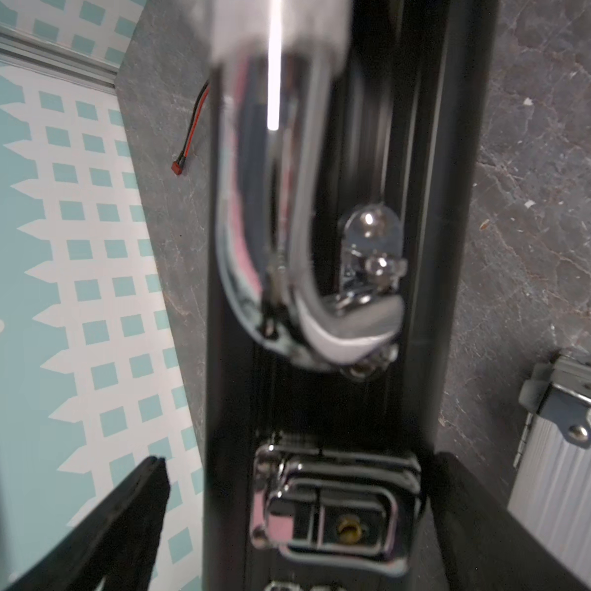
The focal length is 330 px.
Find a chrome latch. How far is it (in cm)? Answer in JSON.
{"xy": [319, 508], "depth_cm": 7.5}
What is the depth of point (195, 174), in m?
0.42
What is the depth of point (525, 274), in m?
0.20
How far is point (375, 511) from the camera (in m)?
0.07
